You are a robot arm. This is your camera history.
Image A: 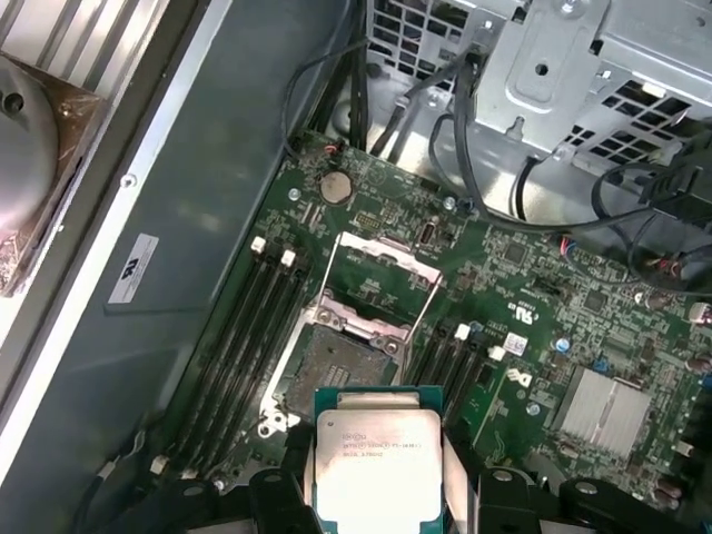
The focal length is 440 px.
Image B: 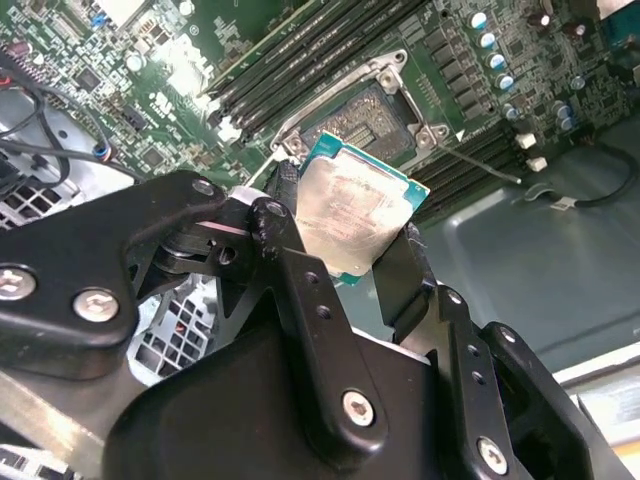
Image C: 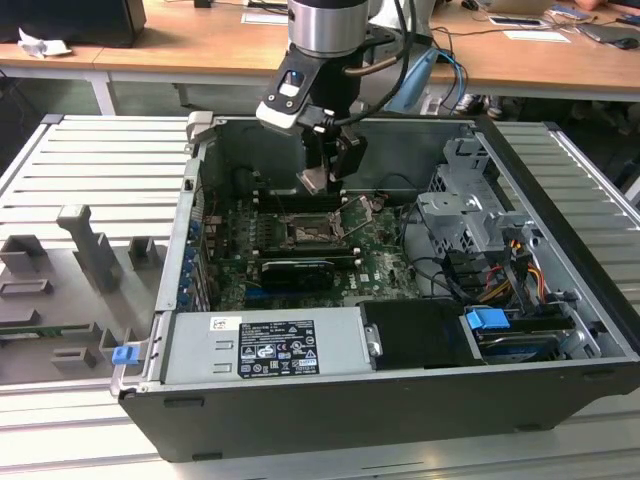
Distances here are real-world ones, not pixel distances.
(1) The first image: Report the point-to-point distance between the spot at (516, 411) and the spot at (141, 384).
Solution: Approximately 22.3cm
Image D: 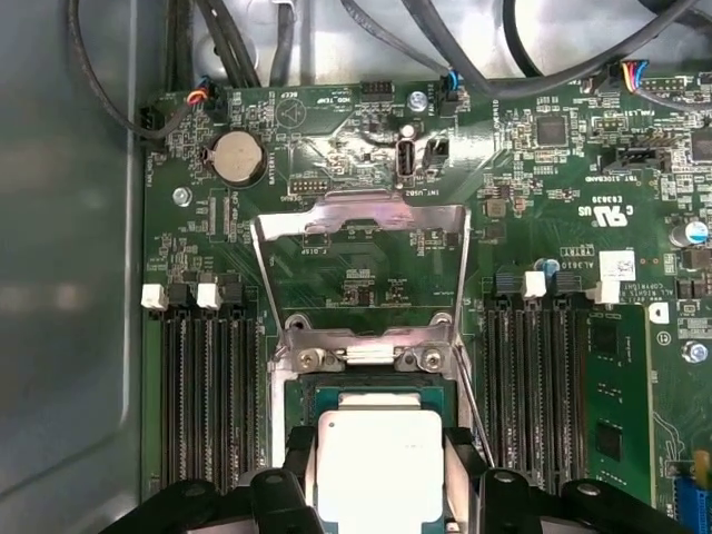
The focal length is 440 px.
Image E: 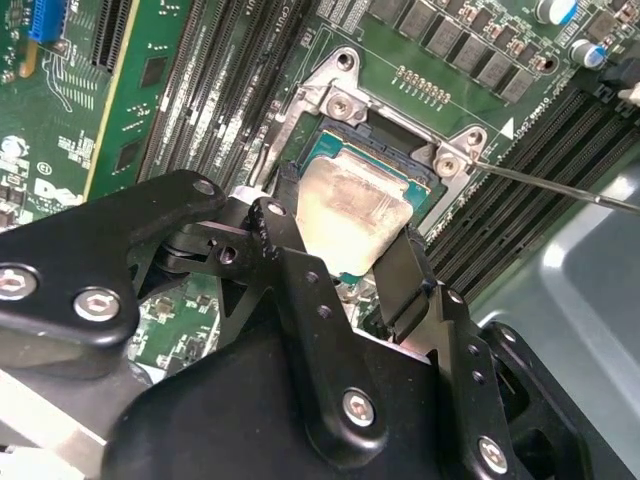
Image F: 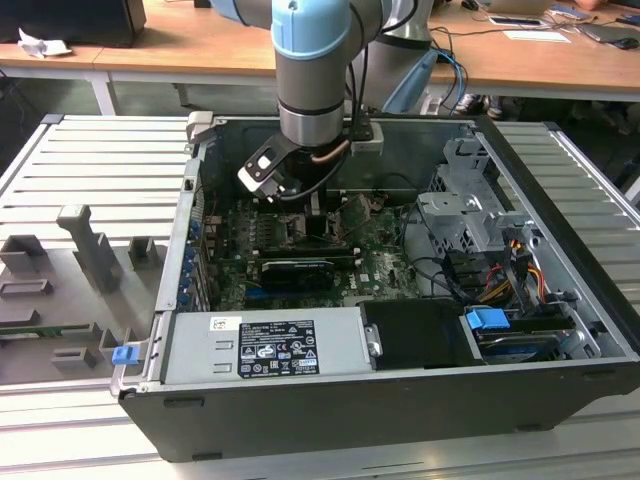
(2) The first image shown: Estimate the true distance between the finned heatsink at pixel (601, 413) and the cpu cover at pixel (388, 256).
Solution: Approximately 16.1cm
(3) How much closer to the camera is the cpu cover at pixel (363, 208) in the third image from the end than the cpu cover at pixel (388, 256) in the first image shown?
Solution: 11.3cm
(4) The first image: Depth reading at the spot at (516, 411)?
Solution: Approximately 27.7cm
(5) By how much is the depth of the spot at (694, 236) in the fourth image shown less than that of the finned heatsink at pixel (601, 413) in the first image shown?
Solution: 10.8cm
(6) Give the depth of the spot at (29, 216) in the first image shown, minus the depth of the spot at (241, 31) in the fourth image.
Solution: 10.7cm
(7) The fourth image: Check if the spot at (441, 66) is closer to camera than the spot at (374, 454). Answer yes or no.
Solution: No
